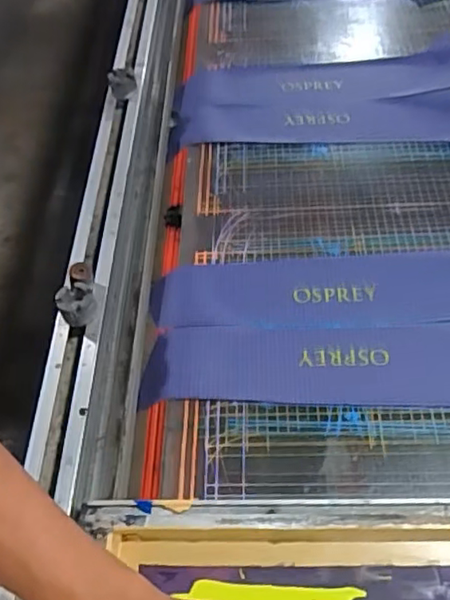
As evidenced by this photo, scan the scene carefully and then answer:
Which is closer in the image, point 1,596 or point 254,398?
point 1,596

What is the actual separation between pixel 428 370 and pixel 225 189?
0.35 metres

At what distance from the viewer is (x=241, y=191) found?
0.78 m

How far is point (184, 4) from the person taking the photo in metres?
1.09

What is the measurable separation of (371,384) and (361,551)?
16.3cm

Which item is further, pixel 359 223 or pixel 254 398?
pixel 359 223

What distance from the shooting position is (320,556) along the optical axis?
1.624ft

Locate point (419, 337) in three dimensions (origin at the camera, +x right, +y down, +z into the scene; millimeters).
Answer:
(205, 39, 615)

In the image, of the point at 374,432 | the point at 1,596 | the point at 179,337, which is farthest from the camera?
the point at 179,337

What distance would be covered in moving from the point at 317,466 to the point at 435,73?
0.64 m

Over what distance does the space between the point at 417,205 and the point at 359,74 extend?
28.7 cm

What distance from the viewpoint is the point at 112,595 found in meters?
0.34

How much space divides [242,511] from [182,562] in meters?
0.07

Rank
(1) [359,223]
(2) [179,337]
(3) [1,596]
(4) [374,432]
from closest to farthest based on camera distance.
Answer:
(3) [1,596]
(4) [374,432]
(2) [179,337]
(1) [359,223]

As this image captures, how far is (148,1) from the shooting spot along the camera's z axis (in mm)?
1103

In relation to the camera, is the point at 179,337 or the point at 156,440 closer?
the point at 156,440

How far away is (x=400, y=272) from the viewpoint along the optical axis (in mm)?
665

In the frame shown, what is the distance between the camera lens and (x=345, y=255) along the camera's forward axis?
69.4 centimetres

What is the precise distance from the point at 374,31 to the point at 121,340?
0.69 metres

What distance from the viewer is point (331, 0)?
3.500ft

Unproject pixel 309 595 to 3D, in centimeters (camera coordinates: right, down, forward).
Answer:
(7.0, 24.2, 47.7)

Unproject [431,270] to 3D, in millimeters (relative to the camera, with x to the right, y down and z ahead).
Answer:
(234, -33, 661)

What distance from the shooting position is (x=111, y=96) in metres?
0.86
